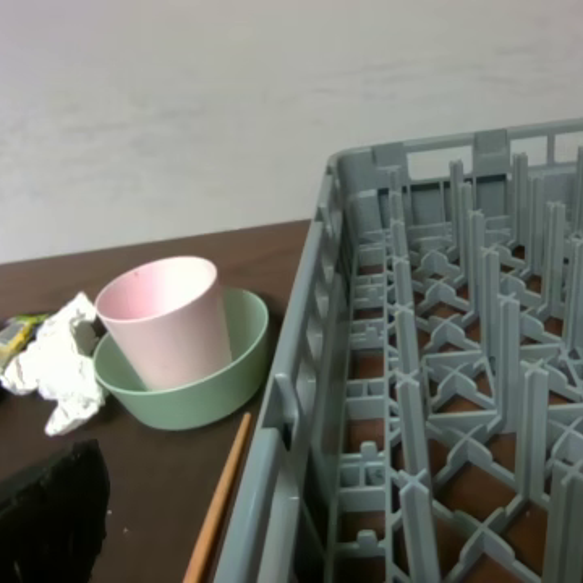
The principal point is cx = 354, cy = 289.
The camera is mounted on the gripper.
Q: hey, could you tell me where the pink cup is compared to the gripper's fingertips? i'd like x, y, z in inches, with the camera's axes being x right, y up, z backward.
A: (-3.9, -0.2, -8.7)
